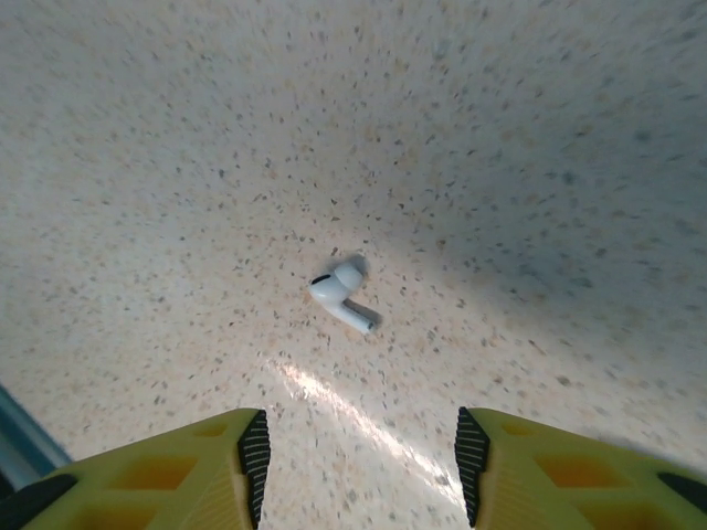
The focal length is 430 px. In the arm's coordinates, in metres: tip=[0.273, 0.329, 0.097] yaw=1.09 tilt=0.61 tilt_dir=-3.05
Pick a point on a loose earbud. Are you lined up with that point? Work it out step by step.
Loose earbud: pixel (340, 289)
Going straight down, the gripper lands at: (438, 363)
Error right in the image: about -0.038 m
Error up in the image: about 0.030 m
Image right, in the arm's axes = (cos(yaw), sin(yaw)) = (cos(1.09), sin(1.09)) = (0.462, 0.887)
Image up, in the arm's axes = (-sin(yaw), cos(yaw)) = (-0.887, 0.462)
Move = error right * image right + error up * image up = -0.038 * (0.462, 0.887) + 0.030 * (-0.887, 0.462) = (-0.044, -0.020) m
Goal = tip + move = (0.273, 0.329) + (-0.044, -0.020) = (0.229, 0.309) m
Distance to move = sqrt((-0.044)^2 + (-0.020)^2) = 0.048 m
Lined up (within 0.02 m)? 0.048 >= 0.02, so no
